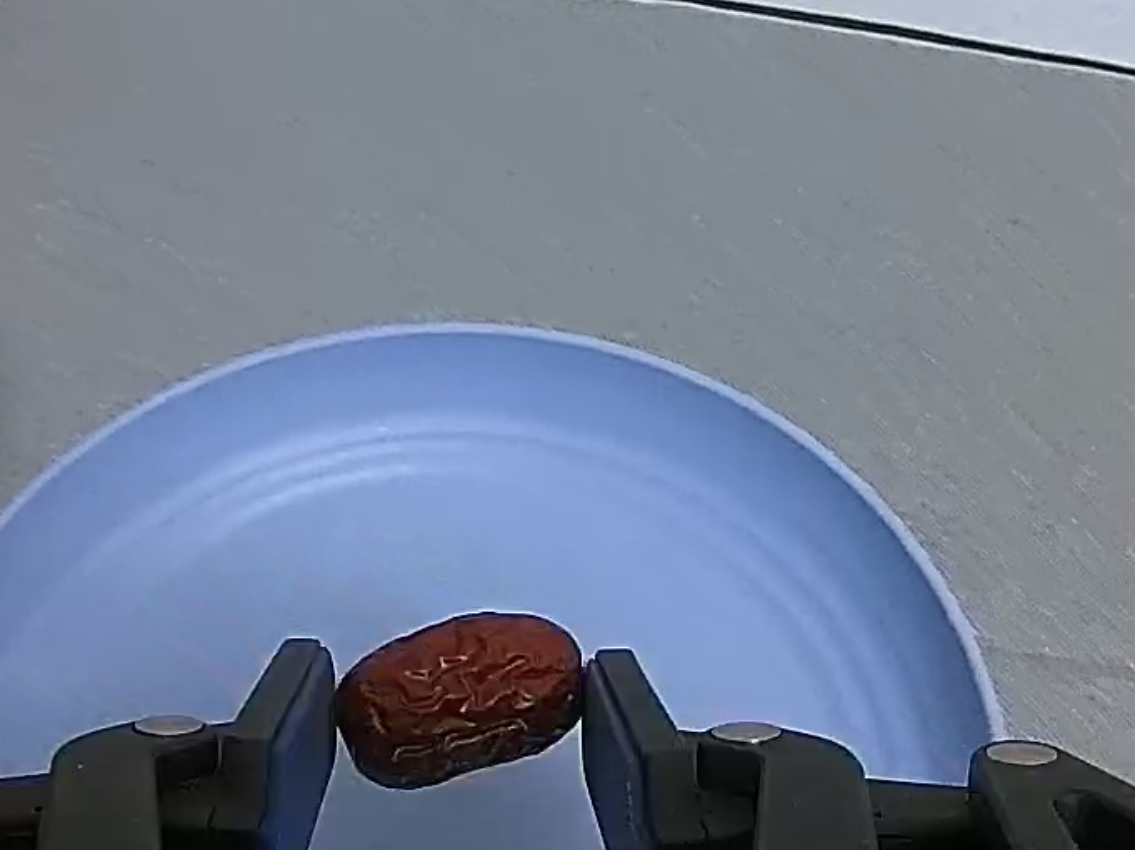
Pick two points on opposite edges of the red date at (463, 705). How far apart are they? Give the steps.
Actual span ~ 1.8 cm
Edges: (438, 623), (483, 769)
Span in pixels = sqrt((483 - 438)**2 + (769 - 623)**2) = 153 px
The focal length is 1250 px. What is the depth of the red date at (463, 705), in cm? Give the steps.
Depth = focal length * actual span / span in pixels = 1250 * 1.8 / 153 = 14.7 cm
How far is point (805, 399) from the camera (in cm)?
27.3
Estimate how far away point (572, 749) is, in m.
0.218
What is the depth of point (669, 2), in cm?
37.5
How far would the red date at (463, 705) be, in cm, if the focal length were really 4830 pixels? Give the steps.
Depth = focal length * actual span / span in pixels = 4830 * 1.8 / 153 = 56.8 cm
